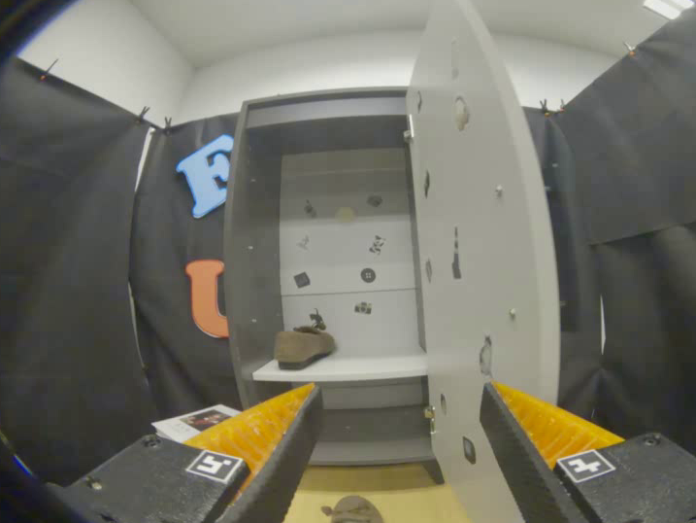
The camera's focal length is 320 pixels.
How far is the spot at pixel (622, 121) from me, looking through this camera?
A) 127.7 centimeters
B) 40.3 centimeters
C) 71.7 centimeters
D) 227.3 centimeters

C)

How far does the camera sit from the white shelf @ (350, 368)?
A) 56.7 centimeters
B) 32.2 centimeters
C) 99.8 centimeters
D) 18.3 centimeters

A)

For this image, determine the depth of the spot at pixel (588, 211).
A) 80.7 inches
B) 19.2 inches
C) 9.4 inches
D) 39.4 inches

D)

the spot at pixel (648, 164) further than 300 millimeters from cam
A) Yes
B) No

A)

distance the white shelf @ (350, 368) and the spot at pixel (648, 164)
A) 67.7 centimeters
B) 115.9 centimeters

B)

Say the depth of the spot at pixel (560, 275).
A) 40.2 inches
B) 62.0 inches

A)

